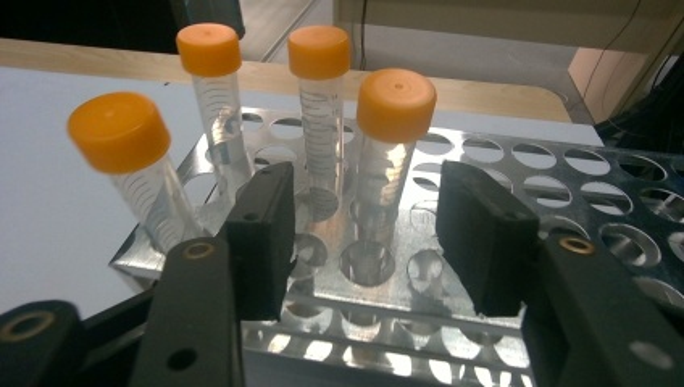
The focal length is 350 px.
<question>Suppose a half-photo thumbnail must include the orange-capped tube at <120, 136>. Which half, right or left, should it show?
1) right
2) left</question>
<answer>2</answer>
<question>If the orange screw cap at <397, 94> and the orange-capped tube were packed in a box in reverse order from how the photo shows them, which side would the orange screw cap at <397, 94> be on, right or left?
1) left
2) right</question>
<answer>1</answer>
